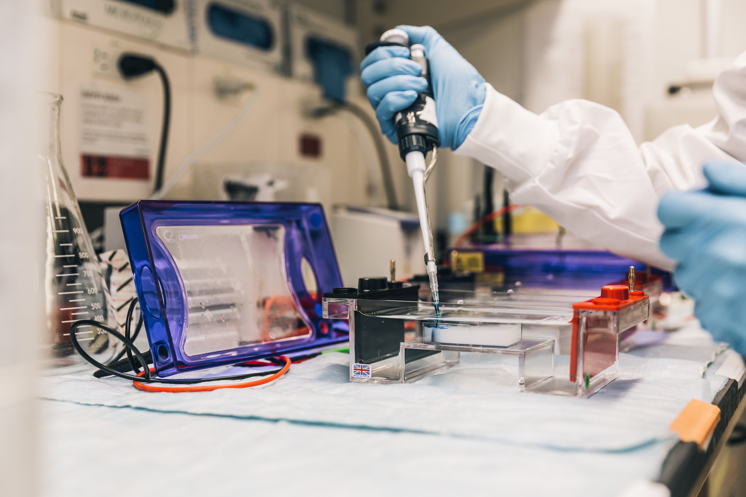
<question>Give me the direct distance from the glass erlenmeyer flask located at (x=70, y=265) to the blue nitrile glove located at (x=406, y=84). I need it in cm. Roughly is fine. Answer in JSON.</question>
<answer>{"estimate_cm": 36}</answer>
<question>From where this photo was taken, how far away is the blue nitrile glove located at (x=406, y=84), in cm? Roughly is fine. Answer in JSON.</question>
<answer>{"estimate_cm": 71}</answer>
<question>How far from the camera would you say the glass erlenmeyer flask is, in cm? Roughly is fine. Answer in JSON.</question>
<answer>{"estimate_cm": 64}</answer>
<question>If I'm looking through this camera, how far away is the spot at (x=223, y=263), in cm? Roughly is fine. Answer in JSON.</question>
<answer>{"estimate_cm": 66}</answer>
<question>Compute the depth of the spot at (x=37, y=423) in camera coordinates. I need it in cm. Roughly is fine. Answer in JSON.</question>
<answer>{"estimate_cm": 36}</answer>
